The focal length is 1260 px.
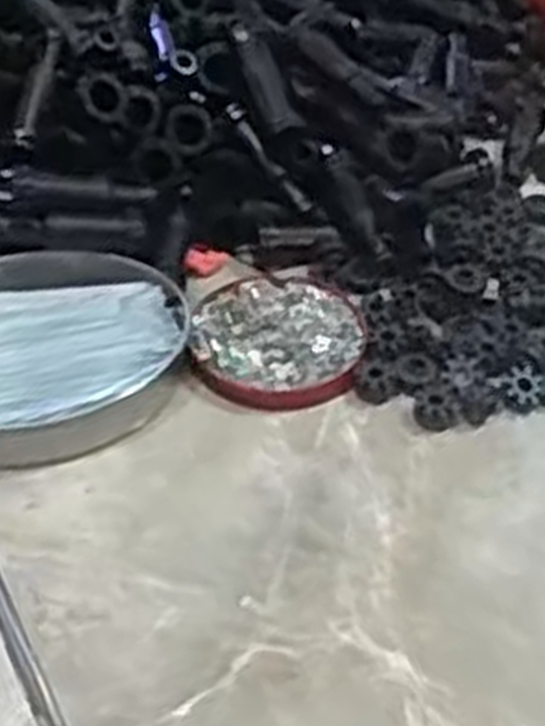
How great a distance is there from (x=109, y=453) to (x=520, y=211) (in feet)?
0.849

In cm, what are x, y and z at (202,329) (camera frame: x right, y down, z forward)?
(-3.2, -1.5, 58.3)

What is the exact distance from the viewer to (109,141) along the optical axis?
629mm

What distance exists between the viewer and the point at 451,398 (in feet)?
1.824

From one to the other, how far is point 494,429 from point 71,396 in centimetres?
18.4

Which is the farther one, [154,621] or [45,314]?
[45,314]

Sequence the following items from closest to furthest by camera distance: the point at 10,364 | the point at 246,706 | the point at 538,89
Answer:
the point at 246,706 → the point at 10,364 → the point at 538,89

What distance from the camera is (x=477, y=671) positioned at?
460 millimetres

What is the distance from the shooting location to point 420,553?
0.502m

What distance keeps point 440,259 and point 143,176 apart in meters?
0.147

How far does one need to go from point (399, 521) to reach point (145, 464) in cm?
11.1

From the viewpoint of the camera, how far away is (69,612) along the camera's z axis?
477mm

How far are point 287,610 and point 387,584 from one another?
0.041m

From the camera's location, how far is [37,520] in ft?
1.679

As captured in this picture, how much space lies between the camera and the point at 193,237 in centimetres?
62.2

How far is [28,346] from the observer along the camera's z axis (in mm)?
564

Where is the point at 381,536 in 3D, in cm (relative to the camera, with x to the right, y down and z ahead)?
(4.4, 7.0, 50.7)

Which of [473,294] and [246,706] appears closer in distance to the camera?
[246,706]

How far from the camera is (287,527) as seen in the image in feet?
1.681

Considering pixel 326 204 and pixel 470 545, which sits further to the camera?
pixel 326 204

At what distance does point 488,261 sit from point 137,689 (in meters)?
0.282

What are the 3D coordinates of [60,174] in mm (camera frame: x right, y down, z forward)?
(-101, -89, 620)

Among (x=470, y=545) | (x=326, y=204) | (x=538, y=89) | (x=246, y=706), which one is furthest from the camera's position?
(x=538, y=89)
